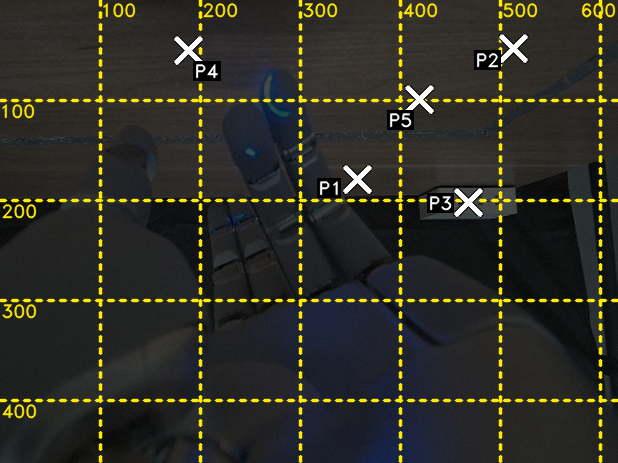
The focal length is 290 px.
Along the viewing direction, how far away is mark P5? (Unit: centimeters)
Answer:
26.8 centimeters
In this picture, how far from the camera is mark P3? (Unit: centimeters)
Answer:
55.2 centimeters
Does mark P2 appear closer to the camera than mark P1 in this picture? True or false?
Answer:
True
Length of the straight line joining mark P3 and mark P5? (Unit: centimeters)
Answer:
34.2 centimeters
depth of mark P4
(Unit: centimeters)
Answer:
18.6 centimeters
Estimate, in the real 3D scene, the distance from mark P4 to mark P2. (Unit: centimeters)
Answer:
21.7 centimeters
